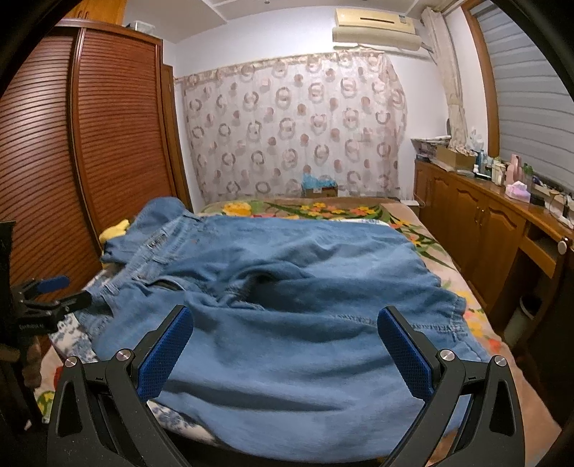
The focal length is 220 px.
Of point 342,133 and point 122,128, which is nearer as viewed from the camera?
point 122,128

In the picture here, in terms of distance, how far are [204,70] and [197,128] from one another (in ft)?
2.278

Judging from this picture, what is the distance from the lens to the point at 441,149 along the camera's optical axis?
4.381 feet

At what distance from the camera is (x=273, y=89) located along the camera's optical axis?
1.765 metres

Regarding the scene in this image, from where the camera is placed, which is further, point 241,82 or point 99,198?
point 241,82

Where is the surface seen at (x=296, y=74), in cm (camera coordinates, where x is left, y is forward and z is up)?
(-13.7, 166.3, 161.9)

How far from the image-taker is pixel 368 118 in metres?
1.695

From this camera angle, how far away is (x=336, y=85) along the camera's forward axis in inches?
64.46

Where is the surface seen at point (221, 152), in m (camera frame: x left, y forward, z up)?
(0.626, 2.102, 0.971)

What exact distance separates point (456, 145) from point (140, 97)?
229.0 cm

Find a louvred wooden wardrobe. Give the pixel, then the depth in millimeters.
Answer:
(107, 143), 819 millimeters

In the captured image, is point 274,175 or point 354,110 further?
point 274,175

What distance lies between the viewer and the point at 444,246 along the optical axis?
1361 millimetres

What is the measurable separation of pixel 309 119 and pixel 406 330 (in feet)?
6.985

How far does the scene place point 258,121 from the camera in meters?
1.913

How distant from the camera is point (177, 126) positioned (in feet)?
6.305

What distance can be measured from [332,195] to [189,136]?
5.375 ft

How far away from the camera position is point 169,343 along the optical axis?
0.300 feet
